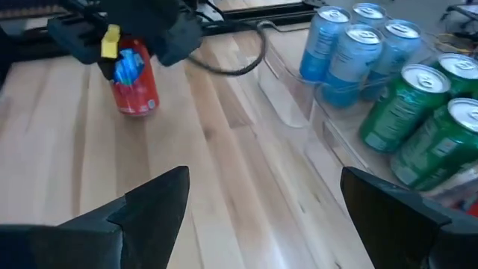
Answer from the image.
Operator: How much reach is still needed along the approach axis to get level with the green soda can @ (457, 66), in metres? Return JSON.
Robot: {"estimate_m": 0.230}
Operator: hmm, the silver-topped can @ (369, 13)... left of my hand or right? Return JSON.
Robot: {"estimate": "right"}
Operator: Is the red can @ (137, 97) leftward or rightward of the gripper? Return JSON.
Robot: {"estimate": "left"}
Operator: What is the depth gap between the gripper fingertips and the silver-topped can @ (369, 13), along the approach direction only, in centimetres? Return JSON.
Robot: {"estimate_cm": 35.0}
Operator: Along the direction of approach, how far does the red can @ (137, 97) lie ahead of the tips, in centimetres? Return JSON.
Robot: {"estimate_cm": 25.8}
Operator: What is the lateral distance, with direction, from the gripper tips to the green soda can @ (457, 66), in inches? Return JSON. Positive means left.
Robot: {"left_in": -10.6}
